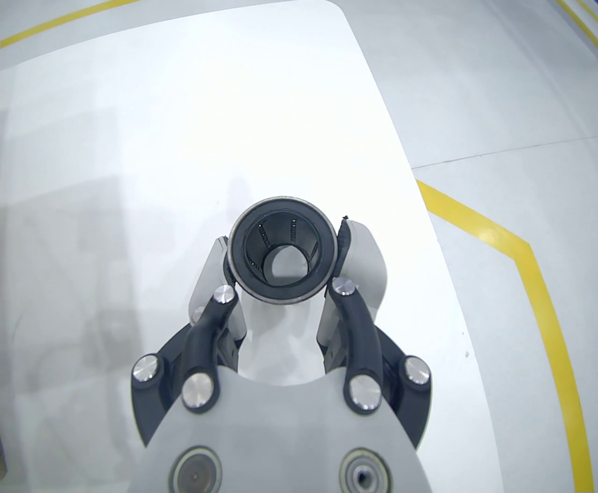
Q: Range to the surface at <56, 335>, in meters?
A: 0.159m
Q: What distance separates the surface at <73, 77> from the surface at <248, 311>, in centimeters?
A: 29.4cm
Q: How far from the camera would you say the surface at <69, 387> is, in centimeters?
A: 15.2cm
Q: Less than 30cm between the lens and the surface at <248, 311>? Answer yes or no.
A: yes
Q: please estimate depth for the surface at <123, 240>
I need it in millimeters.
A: 175mm
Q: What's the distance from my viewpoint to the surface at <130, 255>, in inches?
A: 6.8in
